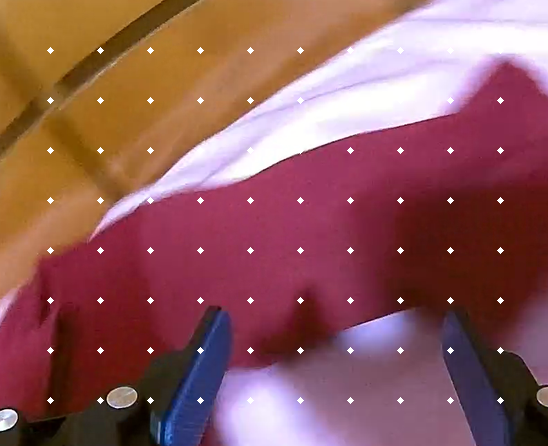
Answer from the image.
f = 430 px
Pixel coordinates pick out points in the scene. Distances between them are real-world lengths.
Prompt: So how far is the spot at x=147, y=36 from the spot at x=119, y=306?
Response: 25.7 cm

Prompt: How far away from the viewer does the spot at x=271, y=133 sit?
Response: 32.7 cm

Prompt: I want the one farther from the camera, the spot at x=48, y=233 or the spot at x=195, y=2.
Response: the spot at x=48, y=233

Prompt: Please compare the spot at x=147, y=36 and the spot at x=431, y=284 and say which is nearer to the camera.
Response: the spot at x=431, y=284

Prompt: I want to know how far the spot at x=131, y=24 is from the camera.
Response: 36.6 cm

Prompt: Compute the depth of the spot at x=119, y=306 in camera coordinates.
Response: 26.9 cm

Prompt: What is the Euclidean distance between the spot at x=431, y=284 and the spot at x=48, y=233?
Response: 45.2 cm

